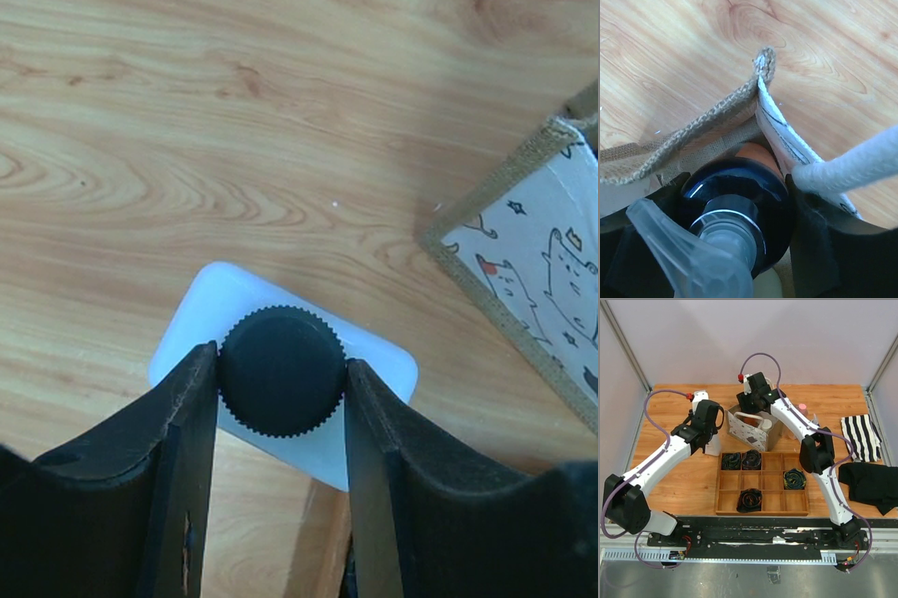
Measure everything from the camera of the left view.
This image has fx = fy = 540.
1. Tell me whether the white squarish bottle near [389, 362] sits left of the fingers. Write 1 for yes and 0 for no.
0
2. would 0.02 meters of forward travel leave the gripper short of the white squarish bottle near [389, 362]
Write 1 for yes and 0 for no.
0
